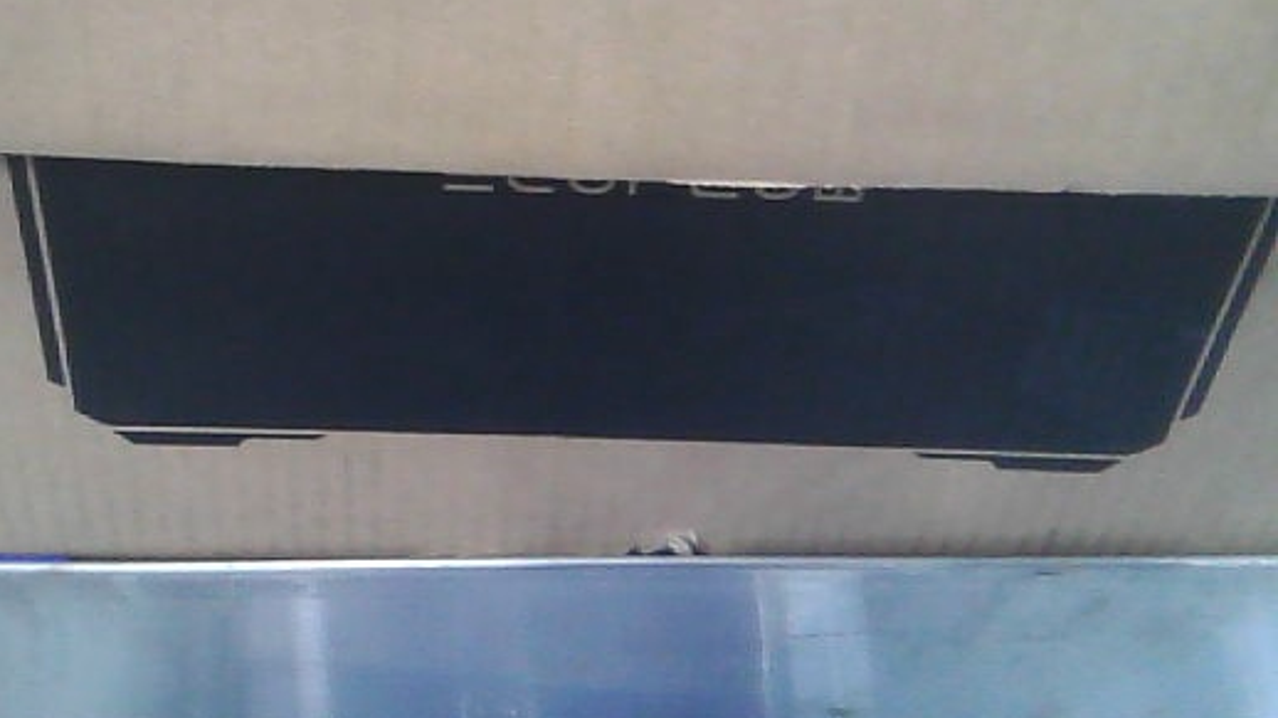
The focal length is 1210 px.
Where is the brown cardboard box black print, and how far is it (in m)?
(297, 173), 0.240 m
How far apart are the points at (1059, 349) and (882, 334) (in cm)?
3.9
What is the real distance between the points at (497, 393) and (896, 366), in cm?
8.8
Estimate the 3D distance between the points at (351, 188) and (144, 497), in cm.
9.8
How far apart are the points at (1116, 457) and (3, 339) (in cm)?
25.0
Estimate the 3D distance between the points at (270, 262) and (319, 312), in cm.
1.6
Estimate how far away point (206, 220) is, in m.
0.24
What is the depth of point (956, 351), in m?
0.26
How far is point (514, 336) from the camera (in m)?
0.26
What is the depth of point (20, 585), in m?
0.29
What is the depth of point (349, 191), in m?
0.24
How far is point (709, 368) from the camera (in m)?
0.26
